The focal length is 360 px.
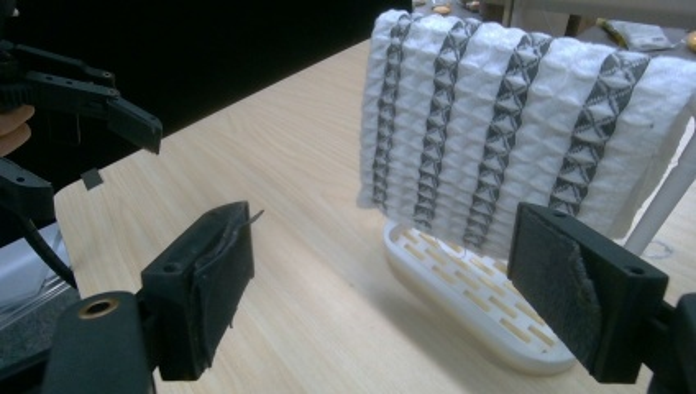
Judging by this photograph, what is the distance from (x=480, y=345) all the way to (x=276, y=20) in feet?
4.003

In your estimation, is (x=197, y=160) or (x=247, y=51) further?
(x=247, y=51)

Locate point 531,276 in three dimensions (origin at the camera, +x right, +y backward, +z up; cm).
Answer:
(4.7, -9.1, -2.0)

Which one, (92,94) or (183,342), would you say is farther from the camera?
(92,94)

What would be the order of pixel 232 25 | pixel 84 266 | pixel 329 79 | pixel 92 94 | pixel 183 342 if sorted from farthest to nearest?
pixel 232 25, pixel 329 79, pixel 84 266, pixel 92 94, pixel 183 342

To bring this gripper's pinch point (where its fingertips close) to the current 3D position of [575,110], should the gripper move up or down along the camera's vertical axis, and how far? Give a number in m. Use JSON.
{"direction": "up", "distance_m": 0.039}

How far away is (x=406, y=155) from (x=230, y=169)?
0.297 meters

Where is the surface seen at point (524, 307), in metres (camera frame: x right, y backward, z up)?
(0.127, -0.255, -0.080)

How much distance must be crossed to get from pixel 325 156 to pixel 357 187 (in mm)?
72

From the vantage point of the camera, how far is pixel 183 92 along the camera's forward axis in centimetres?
101.9

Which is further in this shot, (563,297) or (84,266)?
(84,266)

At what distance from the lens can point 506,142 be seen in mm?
162

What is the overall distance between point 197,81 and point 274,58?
12.08 inches

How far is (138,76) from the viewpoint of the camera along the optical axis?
2.985 ft

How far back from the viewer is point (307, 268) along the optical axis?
0.321 m

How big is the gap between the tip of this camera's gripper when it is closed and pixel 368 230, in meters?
0.232

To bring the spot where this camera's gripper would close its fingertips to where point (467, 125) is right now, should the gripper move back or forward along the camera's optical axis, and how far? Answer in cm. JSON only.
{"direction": "forward", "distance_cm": 6.1}

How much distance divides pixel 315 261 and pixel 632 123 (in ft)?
0.834

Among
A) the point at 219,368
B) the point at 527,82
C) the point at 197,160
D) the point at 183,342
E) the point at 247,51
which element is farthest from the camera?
the point at 247,51

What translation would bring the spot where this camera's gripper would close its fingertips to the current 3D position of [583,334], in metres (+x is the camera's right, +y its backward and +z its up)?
(0.040, 0.040, -0.022)

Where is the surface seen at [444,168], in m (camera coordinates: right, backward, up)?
(0.053, -0.196, 0.016)

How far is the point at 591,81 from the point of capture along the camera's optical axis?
128 mm

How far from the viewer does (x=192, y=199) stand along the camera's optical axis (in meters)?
0.415

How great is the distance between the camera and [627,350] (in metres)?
0.067

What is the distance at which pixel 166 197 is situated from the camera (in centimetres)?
42.5

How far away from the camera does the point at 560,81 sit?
0.444ft

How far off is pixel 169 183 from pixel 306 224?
205 millimetres
